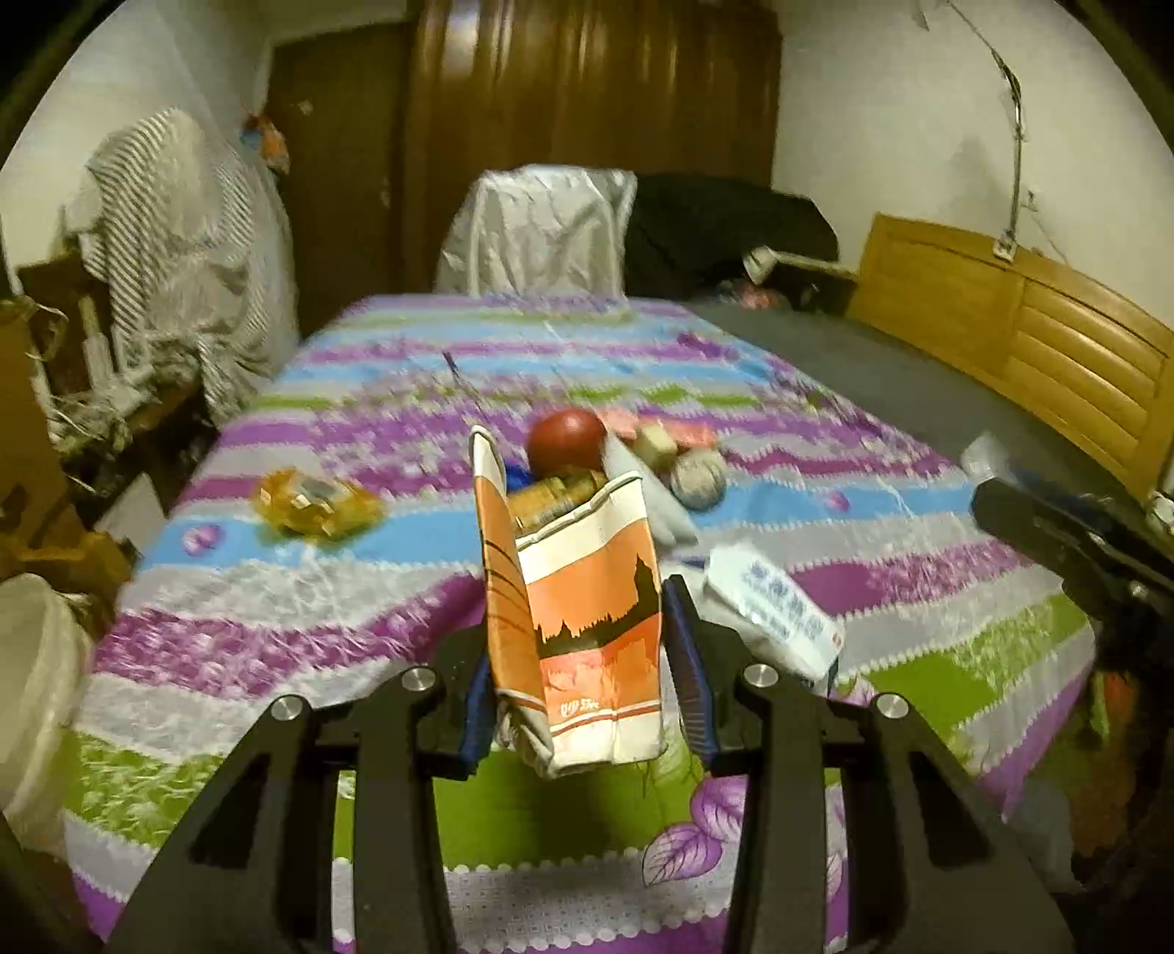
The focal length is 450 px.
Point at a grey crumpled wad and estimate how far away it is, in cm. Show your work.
Pixel: (698, 475)
Edge pixels: (683, 453), (716, 505)
Size in pixels = sqrt((716 - 683)^2 + (505 - 453)^2) = 62 px
Real size: about 5.3 cm
Distance from the camera = focal length * real size / size in pixels = 450 * 5.3 / 62 = 38.5 cm
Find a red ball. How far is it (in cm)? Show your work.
Pixel: (567, 439)
Edge pixels: (525, 449), (606, 436)
Size in pixels = sqrt((606 - 525)^2 + (449 - 436)^2) = 82 px
Real size: about 6.5 cm
Distance from the camera = focal length * real size / size in pixels = 450 * 6.5 / 82 = 35.7 cm
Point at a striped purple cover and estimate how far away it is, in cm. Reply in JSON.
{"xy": [294, 588], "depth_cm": 23.4}
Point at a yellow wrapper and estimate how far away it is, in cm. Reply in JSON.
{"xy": [316, 503], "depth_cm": 27.0}
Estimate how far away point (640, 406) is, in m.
0.543
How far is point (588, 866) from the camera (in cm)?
13.0
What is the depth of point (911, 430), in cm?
59.9
